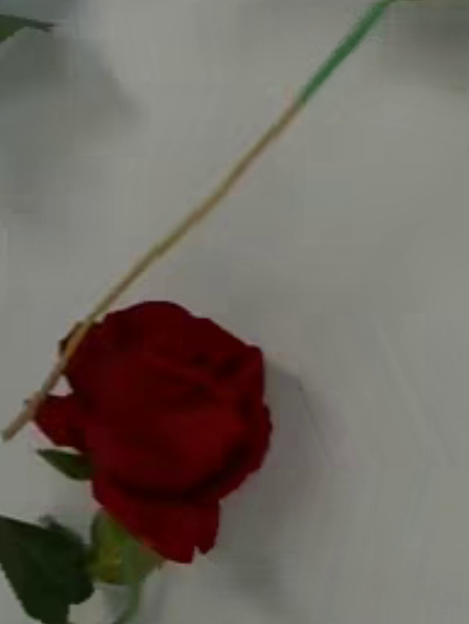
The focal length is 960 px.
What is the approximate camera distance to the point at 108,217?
1.403 ft

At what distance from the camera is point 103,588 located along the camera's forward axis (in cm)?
40.9

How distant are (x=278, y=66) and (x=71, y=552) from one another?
0.208 m

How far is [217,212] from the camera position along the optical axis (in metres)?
0.390

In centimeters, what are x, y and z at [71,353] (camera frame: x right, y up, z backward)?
(-5.8, -1.5, -34.2)

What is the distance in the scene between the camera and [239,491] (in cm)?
37.2

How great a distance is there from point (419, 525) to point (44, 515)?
0.617 feet

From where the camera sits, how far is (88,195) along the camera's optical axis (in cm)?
43.6

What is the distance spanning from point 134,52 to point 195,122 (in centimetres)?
5.3

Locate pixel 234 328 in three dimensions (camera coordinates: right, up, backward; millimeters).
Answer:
(0, -7, -380)

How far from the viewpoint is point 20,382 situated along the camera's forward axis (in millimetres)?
454

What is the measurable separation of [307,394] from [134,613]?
0.122 meters

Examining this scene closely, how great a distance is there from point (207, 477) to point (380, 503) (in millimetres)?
62

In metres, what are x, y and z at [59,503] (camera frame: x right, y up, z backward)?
(-0.079, -0.087, -0.432)

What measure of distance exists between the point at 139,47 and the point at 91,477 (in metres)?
0.197

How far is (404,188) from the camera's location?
0.339m

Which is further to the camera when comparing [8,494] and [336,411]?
[8,494]

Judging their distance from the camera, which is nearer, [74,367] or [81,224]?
[74,367]

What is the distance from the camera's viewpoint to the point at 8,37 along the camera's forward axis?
46.9cm

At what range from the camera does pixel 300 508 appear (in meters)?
0.354

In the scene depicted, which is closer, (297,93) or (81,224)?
(297,93)
